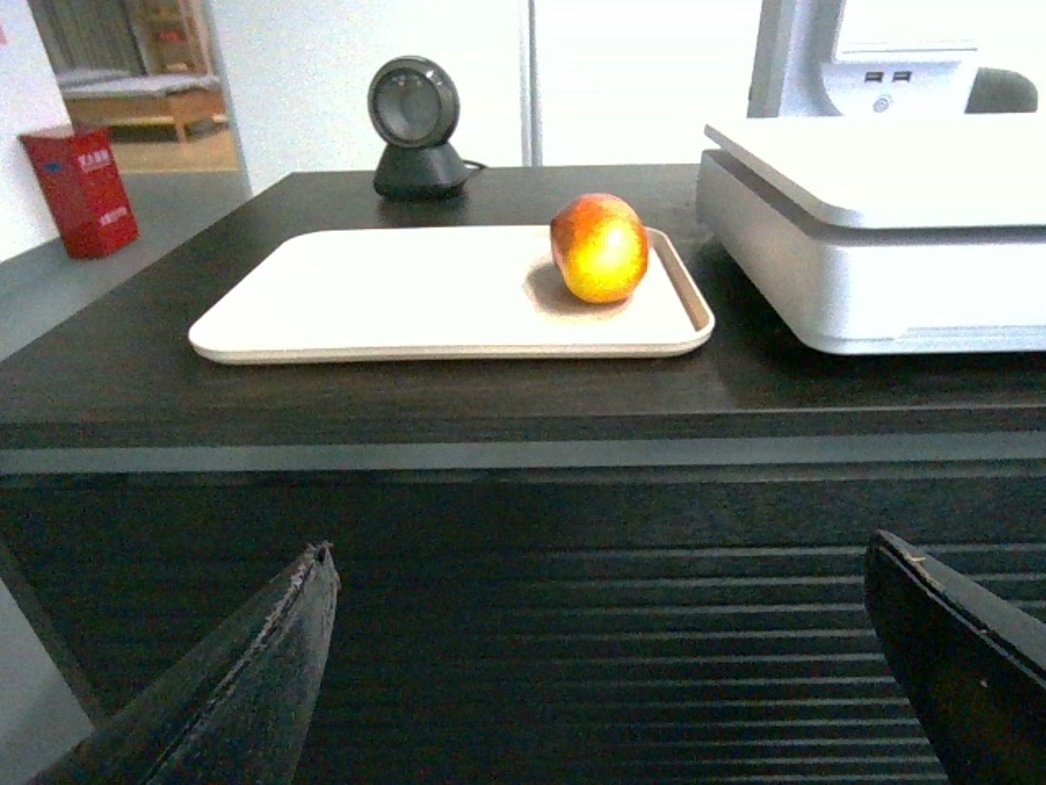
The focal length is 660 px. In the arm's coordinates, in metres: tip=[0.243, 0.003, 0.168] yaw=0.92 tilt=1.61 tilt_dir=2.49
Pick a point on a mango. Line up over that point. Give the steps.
Mango: at (600, 249)
Where the gripper would land: below the image
Offset right in the image ~ 0.029 m
Offset up in the image ~ 0.326 m
Image right, in the arm's axes = (cos(yaw), sin(yaw)) = (cos(0.92), sin(0.92)) = (0.606, 0.796)
Image up, in the arm's axes = (-sin(yaw), cos(yaw)) = (-0.796, 0.606)
Move = offset right * image right + offset up * image up = 0.029 * (0.606, 0.796) + 0.326 * (-0.796, 0.606) = (-0.242, 0.221) m
Goal = tip + move = (0.243, 0.003) + (-0.242, 0.221) = (0.001, 0.224) m
Length of the move = sqrt((-0.242)**2 + 0.221**2) = 0.328 m
Already lined up (within 0.02 m)? 0.328 >= 0.02, so no
